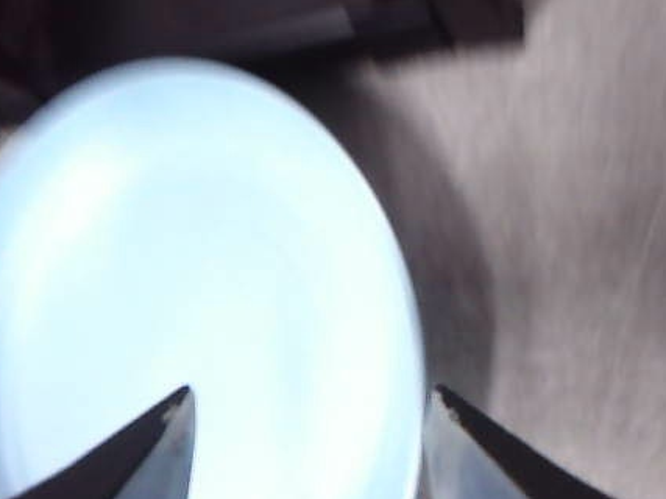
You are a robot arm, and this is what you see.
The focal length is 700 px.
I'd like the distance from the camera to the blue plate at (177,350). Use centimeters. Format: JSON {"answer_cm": 24.5}
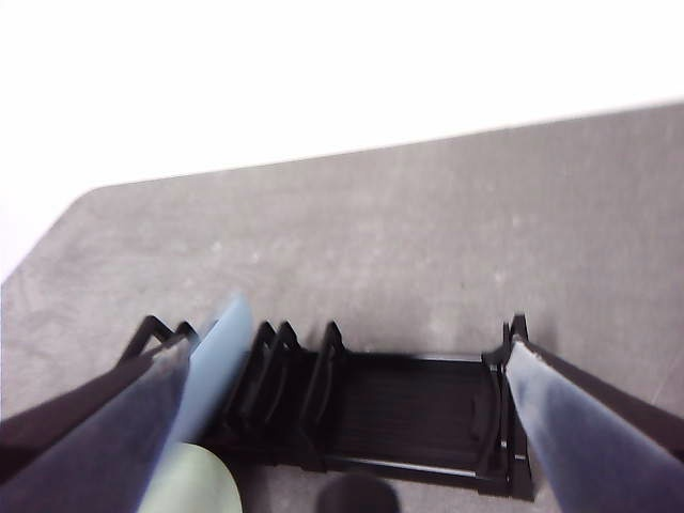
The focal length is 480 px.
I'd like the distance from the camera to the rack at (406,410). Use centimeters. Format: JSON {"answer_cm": 44.3}
